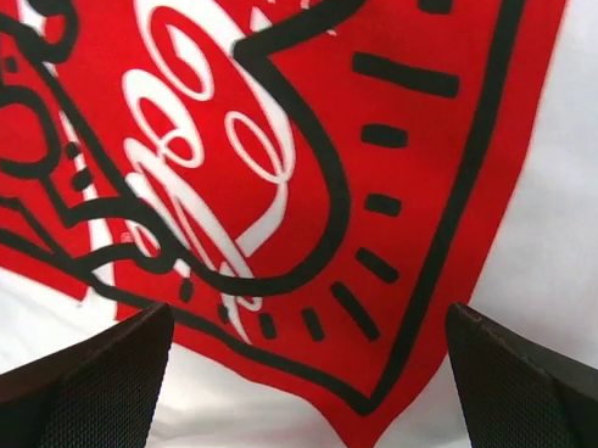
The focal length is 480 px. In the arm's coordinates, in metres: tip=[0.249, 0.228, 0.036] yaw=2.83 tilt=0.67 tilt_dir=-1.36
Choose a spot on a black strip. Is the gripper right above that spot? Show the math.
Black strip: pixel (429, 82)
Going straight down, the gripper lands at: (334, 286)
Offset right in the picture ≈ 0.029 m
Offset up in the picture ≈ 0.068 m
Picture right, in the arm's axes = (cos(yaw), sin(yaw)) = (cos(2.83), sin(2.83)) = (-0.952, 0.307)
Picture up, in the arm's axes = (-sin(yaw), cos(yaw)) = (-0.307, -0.952)
Move = offset right · picture right + offset up · picture up = 0.029 · (-0.952, 0.307) + 0.068 · (-0.307, -0.952) = (-0.048, -0.056) m
Goal = tip + move = (0.249, 0.228) + (-0.048, -0.056) = (0.201, 0.172) m
Length of the move = √((-0.048)² + (-0.056)²) = 0.074 m
Lined up (within 0.02 m)? 0.074 ≥ 0.02, so no
